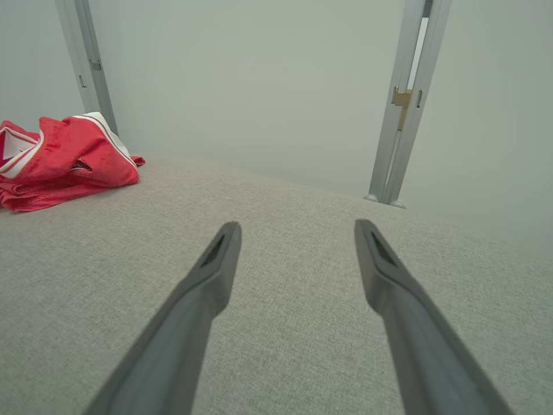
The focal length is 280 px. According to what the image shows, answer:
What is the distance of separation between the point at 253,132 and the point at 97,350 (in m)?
0.69

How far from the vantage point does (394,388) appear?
0.19 metres

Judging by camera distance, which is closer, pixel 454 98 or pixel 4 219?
pixel 4 219

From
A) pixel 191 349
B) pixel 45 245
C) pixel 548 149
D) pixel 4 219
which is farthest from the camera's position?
pixel 548 149

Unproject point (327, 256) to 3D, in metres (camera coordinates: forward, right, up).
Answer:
(0.300, 0.054, -0.052)

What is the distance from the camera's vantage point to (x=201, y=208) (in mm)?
380

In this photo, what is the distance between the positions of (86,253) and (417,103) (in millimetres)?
644

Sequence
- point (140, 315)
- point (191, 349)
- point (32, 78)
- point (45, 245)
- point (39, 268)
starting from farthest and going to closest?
point (32, 78)
point (45, 245)
point (39, 268)
point (140, 315)
point (191, 349)

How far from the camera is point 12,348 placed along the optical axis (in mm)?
219

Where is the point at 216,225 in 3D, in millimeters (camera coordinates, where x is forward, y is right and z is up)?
(347, -72, -22)

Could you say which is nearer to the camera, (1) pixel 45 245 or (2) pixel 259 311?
(2) pixel 259 311

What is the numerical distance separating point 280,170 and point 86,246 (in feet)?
1.92

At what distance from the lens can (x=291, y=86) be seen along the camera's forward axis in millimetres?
712

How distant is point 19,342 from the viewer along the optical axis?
22.4cm

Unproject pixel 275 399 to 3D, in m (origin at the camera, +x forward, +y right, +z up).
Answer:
(0.184, 0.000, -0.125)

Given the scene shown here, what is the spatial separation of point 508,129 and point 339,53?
38.4cm

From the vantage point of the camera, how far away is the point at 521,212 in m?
0.59

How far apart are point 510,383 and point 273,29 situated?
75.3 cm

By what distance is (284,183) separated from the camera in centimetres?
48.2

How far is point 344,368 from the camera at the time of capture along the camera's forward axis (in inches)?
7.84

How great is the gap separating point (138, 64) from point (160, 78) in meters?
0.10

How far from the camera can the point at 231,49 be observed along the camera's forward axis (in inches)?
29.38
